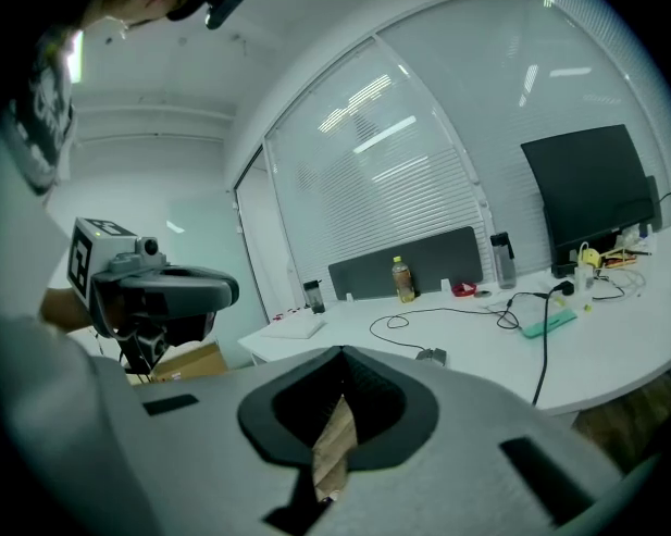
Is the spot at (x=270, y=353) less than 120cm out from the lens?
(a) No (b) Yes
b
is the spot at (x=308, y=316) behind the spot at (x=372, y=171) depth-wise
(a) No (b) Yes
b
Tell me how far into the scene the spot at (x=195, y=201) sits, measured from the camera.
(a) 166.0cm (b) 92.6cm
a
How far into the scene is the spot at (x=249, y=139), counting from the camera?
(a) 68.6cm (b) 15.0cm (c) 32.1cm (d) 146.6cm
d
